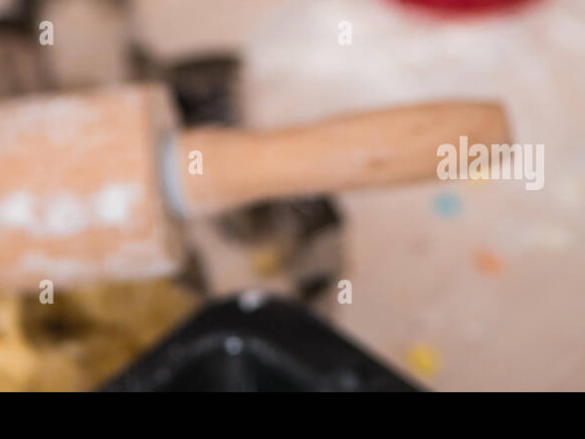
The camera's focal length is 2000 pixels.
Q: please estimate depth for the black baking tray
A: 0.594m.
